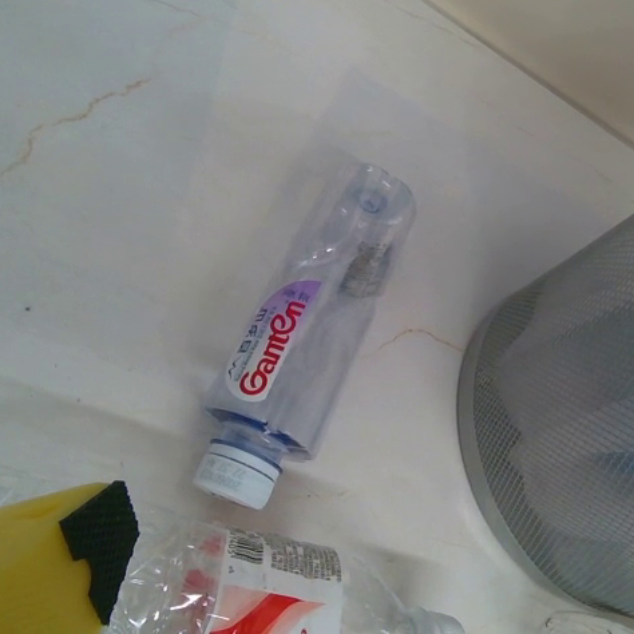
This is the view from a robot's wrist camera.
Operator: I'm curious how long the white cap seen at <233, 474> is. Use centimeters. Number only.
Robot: 3
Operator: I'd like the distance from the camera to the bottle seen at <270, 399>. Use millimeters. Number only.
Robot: 214
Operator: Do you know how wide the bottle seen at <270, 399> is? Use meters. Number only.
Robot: 0.05
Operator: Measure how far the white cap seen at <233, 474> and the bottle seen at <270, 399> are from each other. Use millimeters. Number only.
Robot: 33
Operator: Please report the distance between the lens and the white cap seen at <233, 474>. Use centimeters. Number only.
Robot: 21
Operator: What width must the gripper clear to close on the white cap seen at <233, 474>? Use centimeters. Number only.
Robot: 2
